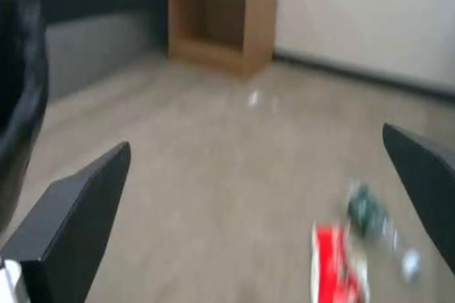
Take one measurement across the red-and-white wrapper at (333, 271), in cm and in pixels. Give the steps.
Physical size ≈ 10.0 cm
Edge pixels: (311, 273), (366, 270)
Size in pixels = sqrt((366 - 311)^2 + (273 - 270)^2) = 55 px
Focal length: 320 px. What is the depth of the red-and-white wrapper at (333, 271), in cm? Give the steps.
Distance = focal length * physical size / size in pixels = 320 * 10.0 / 55 = 58.2 cm
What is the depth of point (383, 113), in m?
1.163
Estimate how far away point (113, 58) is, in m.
1.307
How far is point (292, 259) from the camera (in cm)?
58.6
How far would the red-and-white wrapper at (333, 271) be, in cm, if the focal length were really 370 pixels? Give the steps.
Distance = focal length * physical size / size in pixels = 370 * 10.0 / 55 = 67.3 cm
